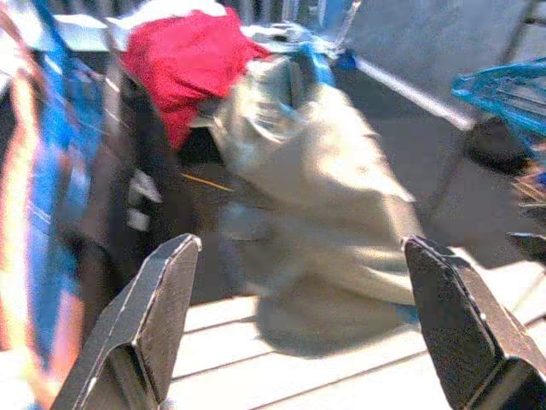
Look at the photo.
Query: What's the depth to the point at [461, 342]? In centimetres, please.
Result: Somewhere near 7.7 centimetres.
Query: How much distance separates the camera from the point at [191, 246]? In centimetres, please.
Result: Estimated at 10.2 centimetres.
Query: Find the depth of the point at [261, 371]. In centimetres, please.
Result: Maybe 85.9 centimetres.
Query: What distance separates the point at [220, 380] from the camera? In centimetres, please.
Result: The point at [220, 380] sits about 83.8 centimetres away.
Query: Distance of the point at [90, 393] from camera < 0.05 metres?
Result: Nope.
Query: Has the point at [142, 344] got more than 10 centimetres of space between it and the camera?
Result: Nope.
